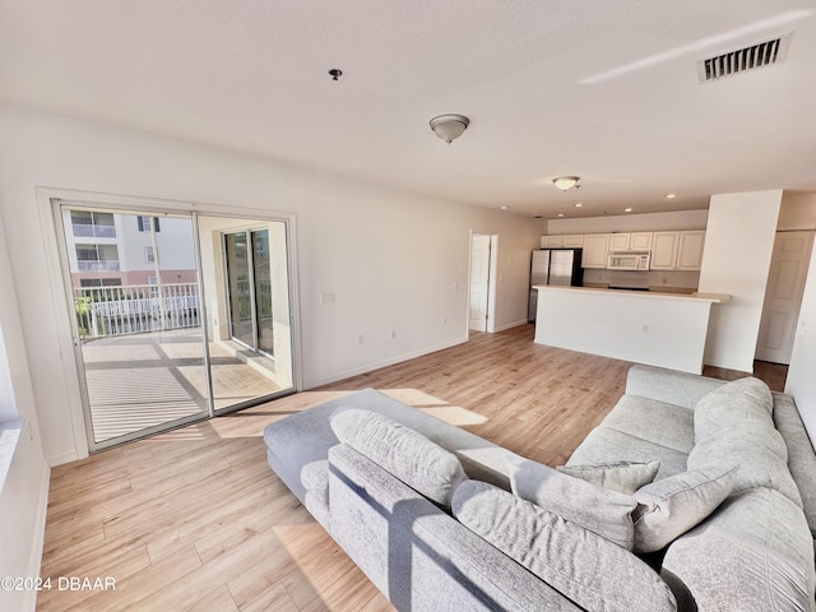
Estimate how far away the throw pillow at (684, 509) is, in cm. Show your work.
Opposite edges: (632, 542), (736, 469)
Actual size: about 41.4 cm
Size in the image = sqrt((736 - 632)^2 + (542 - 469)^2) = 127 px
Focal length: about 340 px
Depth = focal length * actual size / size in the image = 340 * 41.4 / 127 = 110.8 cm
